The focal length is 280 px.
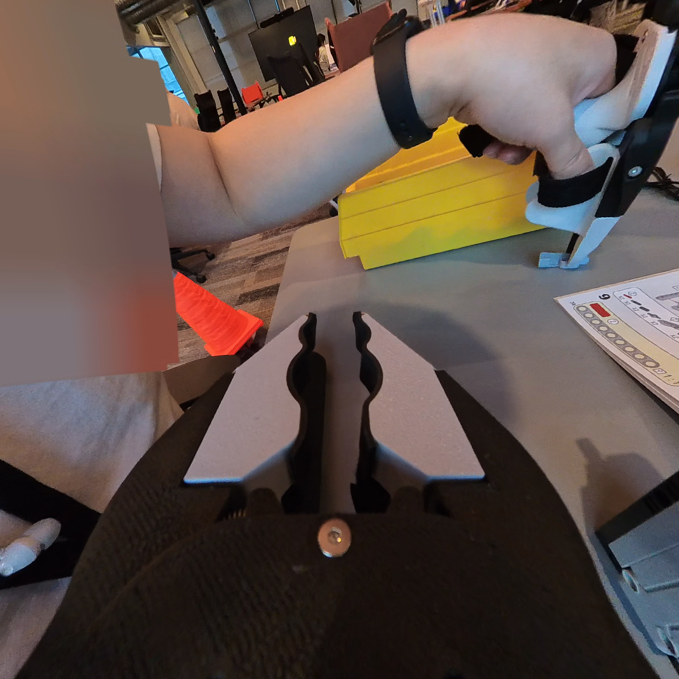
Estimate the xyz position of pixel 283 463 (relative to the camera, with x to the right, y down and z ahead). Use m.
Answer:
(-0.014, 0.030, 0.069)

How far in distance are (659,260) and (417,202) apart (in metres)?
0.213

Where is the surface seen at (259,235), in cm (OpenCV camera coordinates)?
(-71.3, -93.1, 254.6)

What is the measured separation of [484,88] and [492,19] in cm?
3.1

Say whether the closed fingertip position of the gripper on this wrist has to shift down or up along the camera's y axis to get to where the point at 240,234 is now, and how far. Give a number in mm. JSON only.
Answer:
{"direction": "up", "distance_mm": 93}

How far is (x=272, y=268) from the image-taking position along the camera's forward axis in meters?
2.044

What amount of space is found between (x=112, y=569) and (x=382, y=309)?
282mm

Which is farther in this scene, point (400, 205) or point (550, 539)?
point (400, 205)

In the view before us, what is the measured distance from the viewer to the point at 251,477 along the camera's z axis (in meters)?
0.064

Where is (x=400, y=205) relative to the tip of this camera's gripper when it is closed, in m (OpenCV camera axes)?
(0.065, -0.127, 0.145)

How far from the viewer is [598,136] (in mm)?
190

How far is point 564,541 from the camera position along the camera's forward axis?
53mm

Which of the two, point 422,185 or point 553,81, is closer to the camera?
point 553,81

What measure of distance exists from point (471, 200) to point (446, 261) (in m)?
0.066

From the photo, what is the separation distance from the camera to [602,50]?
0.530 feet

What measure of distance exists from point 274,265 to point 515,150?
197.9 cm

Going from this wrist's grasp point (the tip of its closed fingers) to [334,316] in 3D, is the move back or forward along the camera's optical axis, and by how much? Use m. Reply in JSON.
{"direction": "forward", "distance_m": 0.170}

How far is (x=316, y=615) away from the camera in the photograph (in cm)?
4.2

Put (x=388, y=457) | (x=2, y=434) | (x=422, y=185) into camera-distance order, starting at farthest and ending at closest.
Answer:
(x=422, y=185)
(x=2, y=434)
(x=388, y=457)

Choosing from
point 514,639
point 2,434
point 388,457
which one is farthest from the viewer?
point 2,434

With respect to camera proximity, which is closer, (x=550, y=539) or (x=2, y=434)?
(x=550, y=539)

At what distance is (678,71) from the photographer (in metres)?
0.149

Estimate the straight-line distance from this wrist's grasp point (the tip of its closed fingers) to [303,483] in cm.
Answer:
11.6

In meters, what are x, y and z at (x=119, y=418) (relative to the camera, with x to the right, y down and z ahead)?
(-0.166, 0.060, 0.215)

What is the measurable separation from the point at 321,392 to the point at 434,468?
17.9cm

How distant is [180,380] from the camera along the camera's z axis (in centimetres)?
47.3

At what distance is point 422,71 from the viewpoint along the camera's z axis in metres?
0.169
